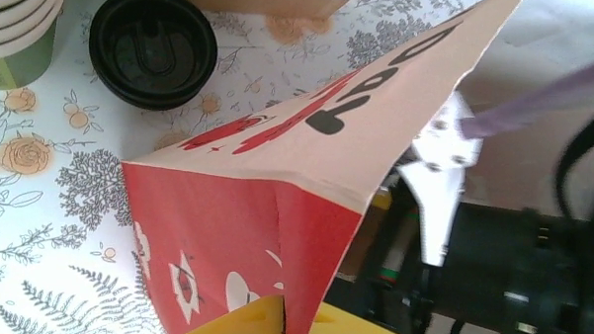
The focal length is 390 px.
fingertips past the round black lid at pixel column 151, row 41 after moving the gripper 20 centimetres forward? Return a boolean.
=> false
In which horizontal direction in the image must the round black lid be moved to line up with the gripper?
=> right
